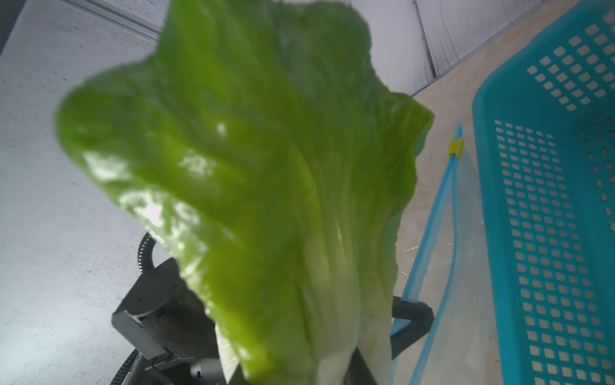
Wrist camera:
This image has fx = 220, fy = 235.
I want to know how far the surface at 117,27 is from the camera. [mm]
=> 626 millimeters
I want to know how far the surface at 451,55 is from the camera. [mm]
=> 453 millimeters
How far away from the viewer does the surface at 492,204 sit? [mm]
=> 226 millimeters
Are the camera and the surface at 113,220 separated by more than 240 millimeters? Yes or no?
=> yes
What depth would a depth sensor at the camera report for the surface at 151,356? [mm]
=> 160 millimeters
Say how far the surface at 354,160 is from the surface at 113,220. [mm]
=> 733 millimeters
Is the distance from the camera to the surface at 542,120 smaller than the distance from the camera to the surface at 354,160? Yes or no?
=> no
